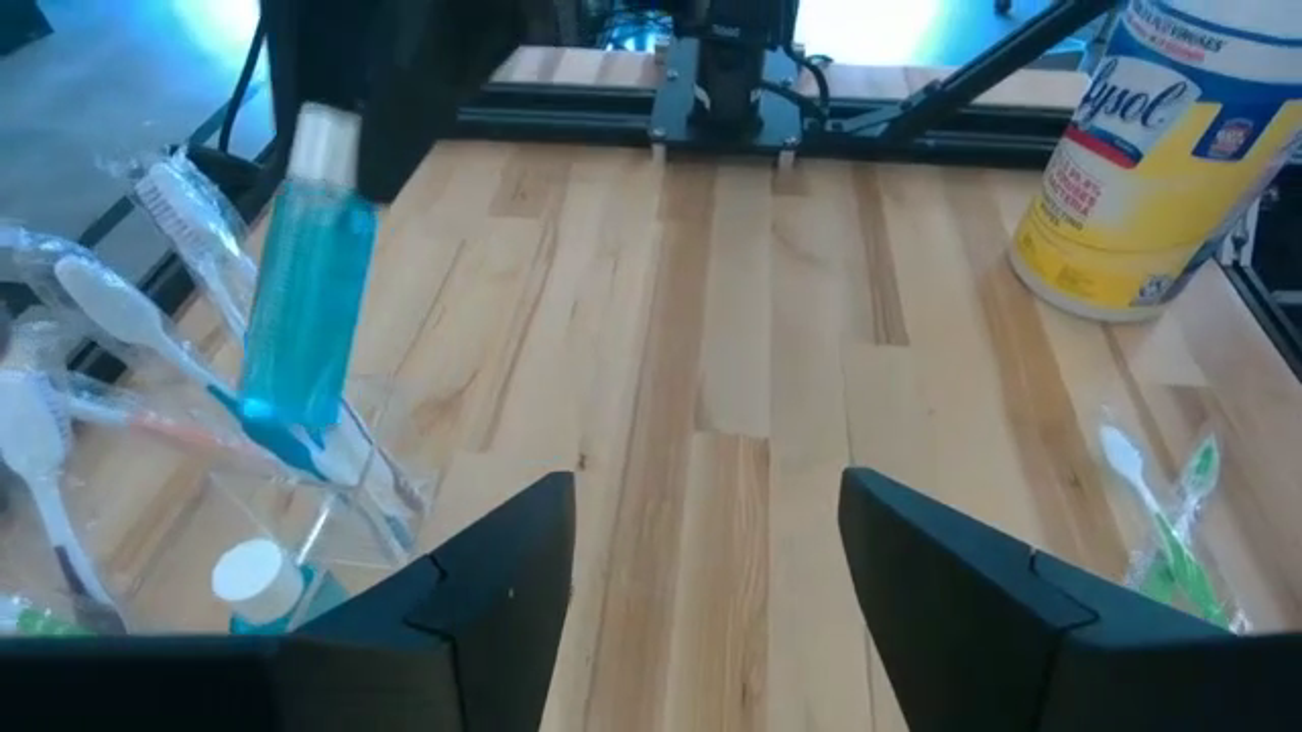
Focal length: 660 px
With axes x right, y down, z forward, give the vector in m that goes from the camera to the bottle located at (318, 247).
(-0.097, -0.036, 0.189)
